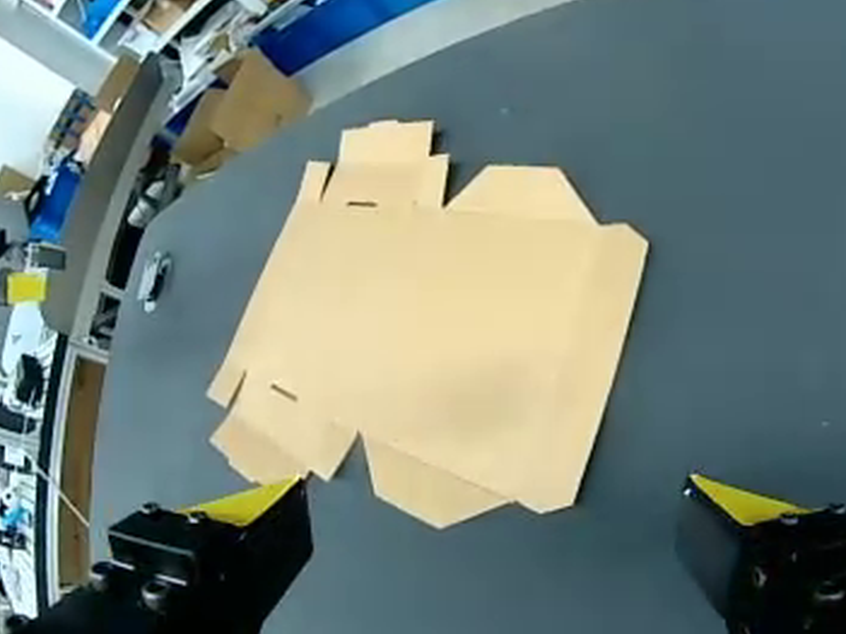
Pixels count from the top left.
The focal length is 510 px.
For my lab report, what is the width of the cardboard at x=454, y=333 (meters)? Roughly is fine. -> Probably around 0.26 m.
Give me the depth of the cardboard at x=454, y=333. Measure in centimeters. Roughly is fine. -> Looks like 37 cm.
